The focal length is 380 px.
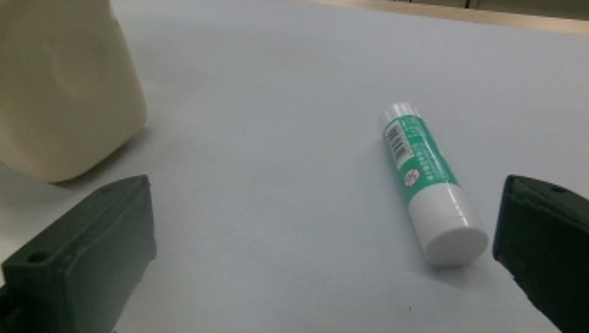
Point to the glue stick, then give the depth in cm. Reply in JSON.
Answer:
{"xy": [429, 185], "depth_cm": 16.6}

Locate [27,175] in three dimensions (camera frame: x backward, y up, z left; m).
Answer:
(-0.211, -0.005, 0.152)

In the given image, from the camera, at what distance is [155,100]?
0.939 feet

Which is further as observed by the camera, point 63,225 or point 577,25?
point 577,25

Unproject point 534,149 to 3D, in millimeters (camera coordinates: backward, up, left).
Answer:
(-219, 10, -138)

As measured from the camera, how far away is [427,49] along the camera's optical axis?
326mm

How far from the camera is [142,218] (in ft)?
0.285

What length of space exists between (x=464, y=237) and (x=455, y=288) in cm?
2.2

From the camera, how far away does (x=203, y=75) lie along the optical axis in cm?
31.4

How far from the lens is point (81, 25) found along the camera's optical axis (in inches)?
7.14

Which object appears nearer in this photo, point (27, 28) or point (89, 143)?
point (27, 28)

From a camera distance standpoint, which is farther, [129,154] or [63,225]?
[129,154]

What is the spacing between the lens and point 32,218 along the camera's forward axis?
19.9 cm

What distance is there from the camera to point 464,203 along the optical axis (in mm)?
157

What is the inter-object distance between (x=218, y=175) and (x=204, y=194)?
0.054 ft

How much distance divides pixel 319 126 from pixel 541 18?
1.121 ft

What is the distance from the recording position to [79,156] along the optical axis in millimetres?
204

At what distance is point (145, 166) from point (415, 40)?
10.03 inches
